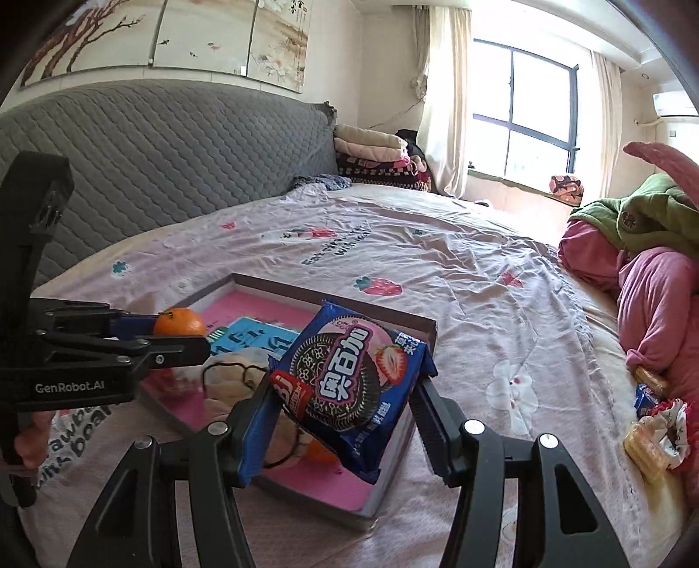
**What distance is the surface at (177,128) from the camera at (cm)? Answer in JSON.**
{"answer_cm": 64.1}

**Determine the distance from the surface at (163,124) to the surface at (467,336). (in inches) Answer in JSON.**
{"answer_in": 41.0}

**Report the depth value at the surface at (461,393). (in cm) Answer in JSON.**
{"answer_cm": 23.7}

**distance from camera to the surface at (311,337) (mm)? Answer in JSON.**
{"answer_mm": 109}

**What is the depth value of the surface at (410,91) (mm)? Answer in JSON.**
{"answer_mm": 1981}

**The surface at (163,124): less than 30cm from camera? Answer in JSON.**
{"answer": false}

